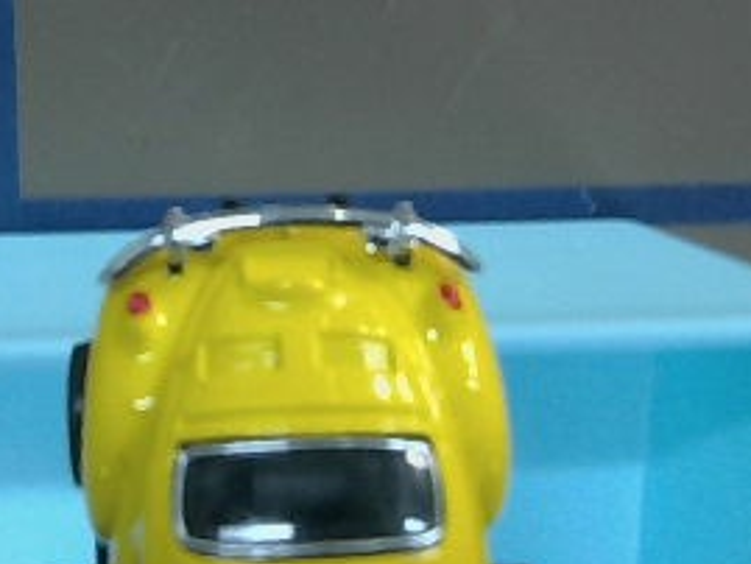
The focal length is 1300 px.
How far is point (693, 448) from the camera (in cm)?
29.4
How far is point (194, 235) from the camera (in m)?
0.143
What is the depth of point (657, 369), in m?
0.308
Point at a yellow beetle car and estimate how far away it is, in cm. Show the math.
Position in the image: (291, 448)
Edge pixels: (93, 526), (487, 526)
Size in pixels = 487 - 93 = 394 px
Actual size ≈ 4.1 cm
Depth = focal length · actual size / size in pixels = 1300 · 4.1 / 394 = 13.5 cm
